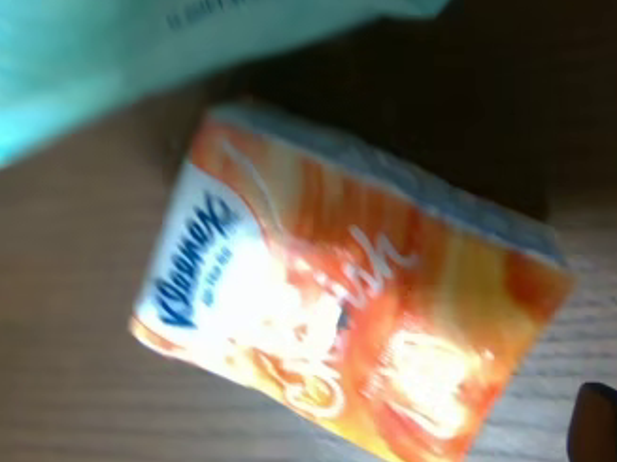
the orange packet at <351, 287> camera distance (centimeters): 11.1
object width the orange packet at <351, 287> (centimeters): 6.8
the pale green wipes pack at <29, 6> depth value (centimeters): 11.7
